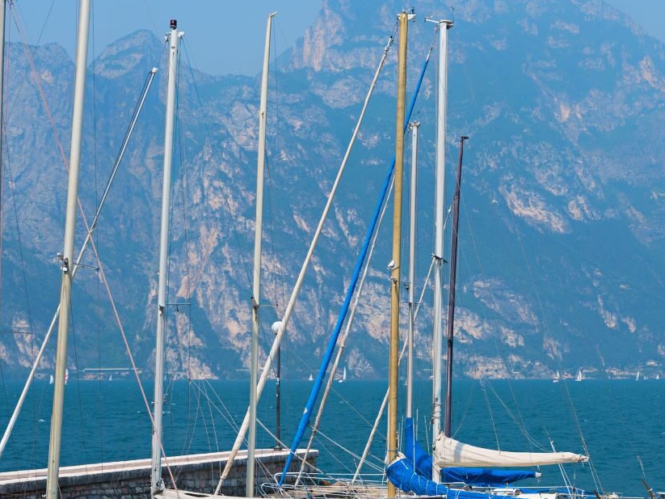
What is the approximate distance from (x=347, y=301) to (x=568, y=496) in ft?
34.7

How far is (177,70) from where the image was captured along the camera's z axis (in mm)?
38180

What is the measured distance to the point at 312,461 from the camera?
2391 inches

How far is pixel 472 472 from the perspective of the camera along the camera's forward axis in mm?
46884

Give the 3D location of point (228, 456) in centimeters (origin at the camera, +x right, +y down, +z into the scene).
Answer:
(-392, 785, 5030)

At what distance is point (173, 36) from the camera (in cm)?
3763

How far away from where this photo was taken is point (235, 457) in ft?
146

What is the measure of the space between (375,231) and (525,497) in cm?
1087

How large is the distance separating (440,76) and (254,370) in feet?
47.9

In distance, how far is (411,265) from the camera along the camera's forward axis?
4939cm

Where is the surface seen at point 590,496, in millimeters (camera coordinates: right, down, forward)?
(11236, 10795, 56559)

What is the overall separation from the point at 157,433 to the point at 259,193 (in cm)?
765

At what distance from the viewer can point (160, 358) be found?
34.5m

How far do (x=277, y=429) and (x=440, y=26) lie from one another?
18.3 metres

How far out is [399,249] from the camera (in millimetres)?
43811

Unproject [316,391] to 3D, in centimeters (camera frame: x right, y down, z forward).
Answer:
(-53, 486, 4503)

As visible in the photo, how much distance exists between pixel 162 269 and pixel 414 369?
16106mm

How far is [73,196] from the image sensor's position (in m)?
26.4
